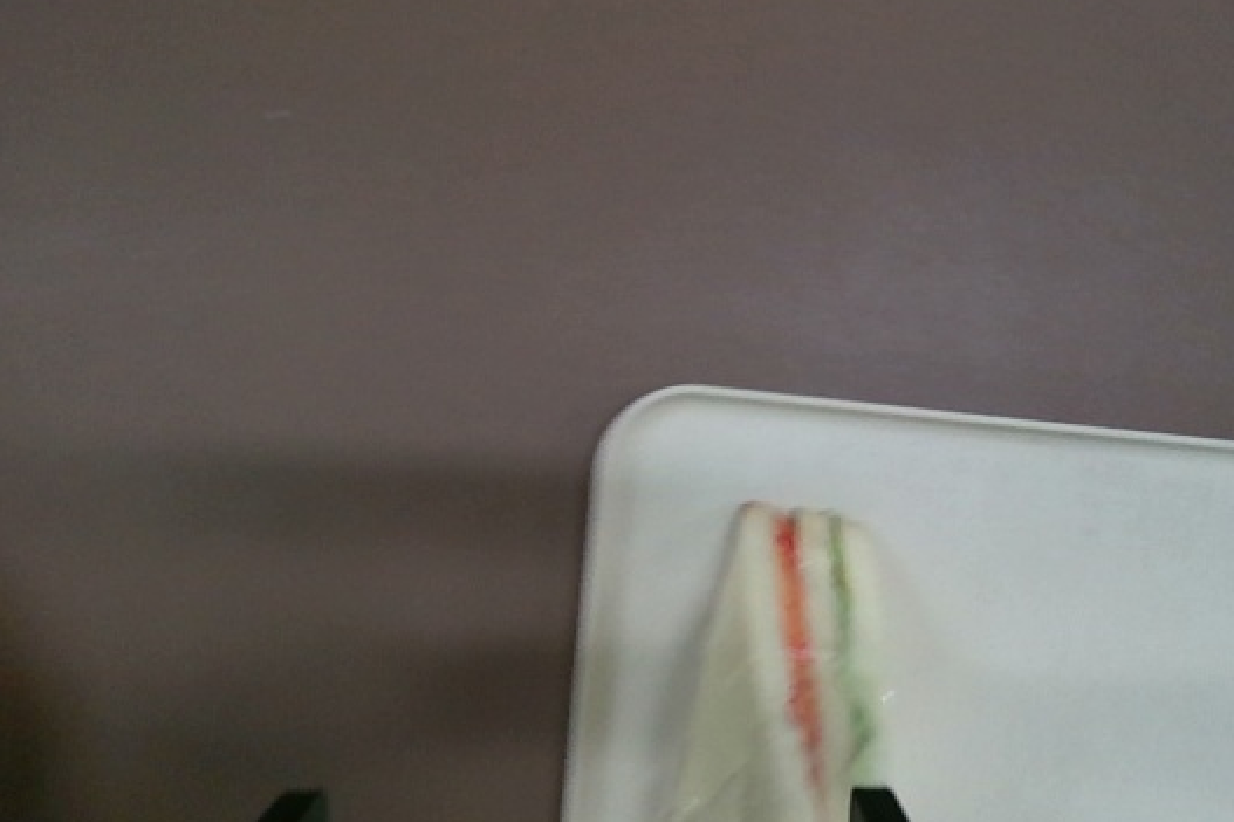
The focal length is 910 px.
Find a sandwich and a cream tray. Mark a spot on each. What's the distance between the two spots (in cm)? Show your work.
Sandwich: pixel (792, 734), depth ≈ 32.8 cm
Cream tray: pixel (1132, 635), depth ≈ 34.7 cm
Offset in the image plane ≈ 13.6 cm
Depth offset = 34.7 − 32.8 = 1.9 cm
Distance = √(offset in the image plane² + depth offset²) = √(13.6² + 1.9²) = 13.7 cm
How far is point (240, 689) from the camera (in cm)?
34.7
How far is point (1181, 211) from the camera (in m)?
0.351
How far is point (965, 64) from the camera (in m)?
0.350
